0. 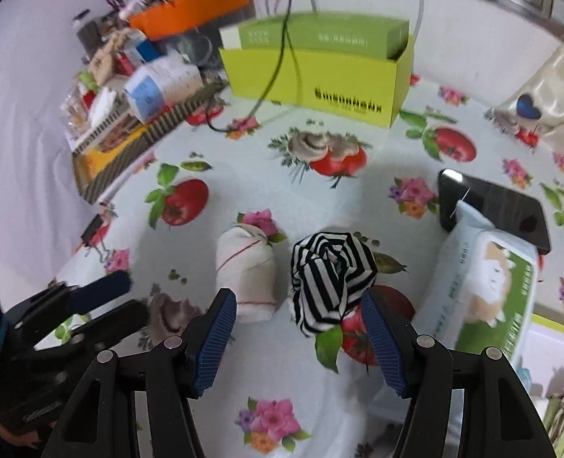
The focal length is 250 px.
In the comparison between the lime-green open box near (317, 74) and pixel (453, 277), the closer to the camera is pixel (453, 277).
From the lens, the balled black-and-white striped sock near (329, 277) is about 0.168 metres away.
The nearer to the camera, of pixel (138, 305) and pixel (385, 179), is pixel (138, 305).
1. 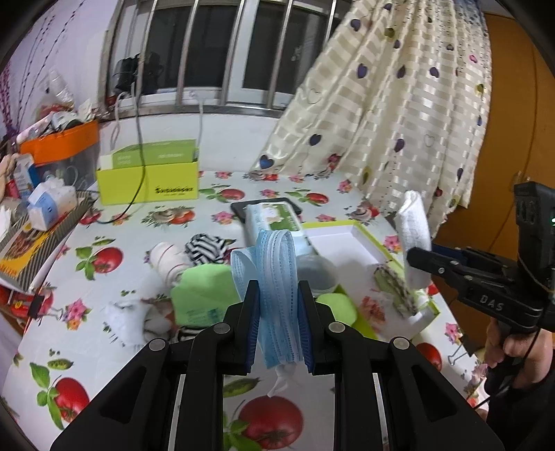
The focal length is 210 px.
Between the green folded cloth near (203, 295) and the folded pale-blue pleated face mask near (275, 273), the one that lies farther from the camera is the green folded cloth.
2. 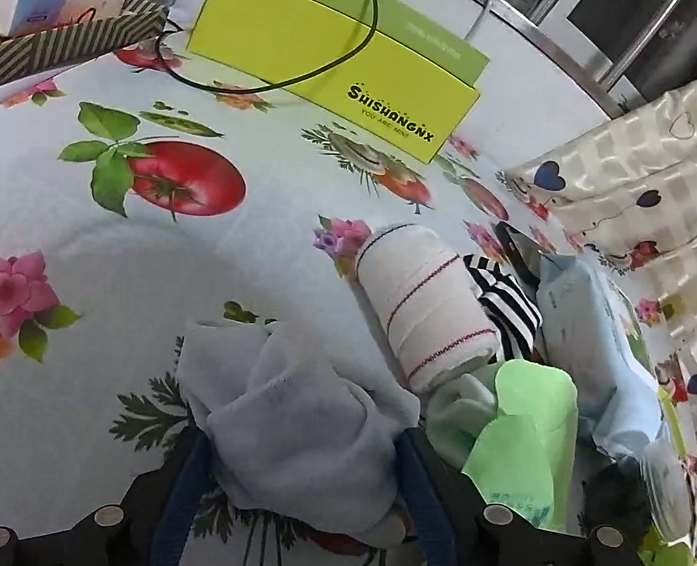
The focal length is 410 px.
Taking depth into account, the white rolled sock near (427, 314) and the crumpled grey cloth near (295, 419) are 0.083 metres apart.
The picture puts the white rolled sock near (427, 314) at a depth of 0.166 metres.
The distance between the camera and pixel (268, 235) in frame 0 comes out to 0.236 metres.
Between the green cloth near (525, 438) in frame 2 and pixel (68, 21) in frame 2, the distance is 0.445 metres.
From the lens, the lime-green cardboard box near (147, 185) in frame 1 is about 0.431 metres away.
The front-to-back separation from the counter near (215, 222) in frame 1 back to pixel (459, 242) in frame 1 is 0.320 metres.
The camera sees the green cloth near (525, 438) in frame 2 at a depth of 0.128 metres.
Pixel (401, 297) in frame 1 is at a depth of 0.294 metres.
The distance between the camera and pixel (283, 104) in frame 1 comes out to 0.610 metres.
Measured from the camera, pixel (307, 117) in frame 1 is 0.576 metres away.
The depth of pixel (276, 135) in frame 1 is 0.607 metres.
